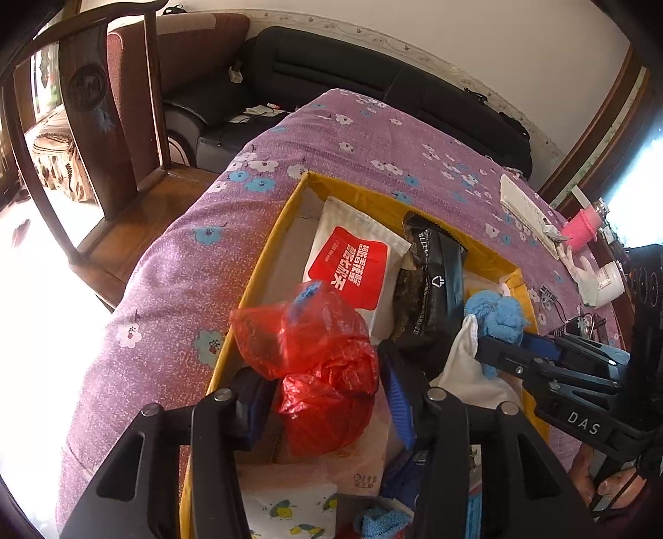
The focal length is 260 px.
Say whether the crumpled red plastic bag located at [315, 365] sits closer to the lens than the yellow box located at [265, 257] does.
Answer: yes
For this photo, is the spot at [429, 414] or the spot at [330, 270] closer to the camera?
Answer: the spot at [429, 414]
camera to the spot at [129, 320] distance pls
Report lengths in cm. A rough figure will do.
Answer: approximately 12 centimeters
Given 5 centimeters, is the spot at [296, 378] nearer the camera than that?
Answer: no
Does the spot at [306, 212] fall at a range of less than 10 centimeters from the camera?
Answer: no
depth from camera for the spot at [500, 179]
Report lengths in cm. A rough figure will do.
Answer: approximately 47 centimeters
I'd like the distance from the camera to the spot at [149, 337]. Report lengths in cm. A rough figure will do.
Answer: approximately 11 centimeters
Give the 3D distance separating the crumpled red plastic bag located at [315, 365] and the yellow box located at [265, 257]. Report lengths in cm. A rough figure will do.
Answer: approximately 6 centimeters
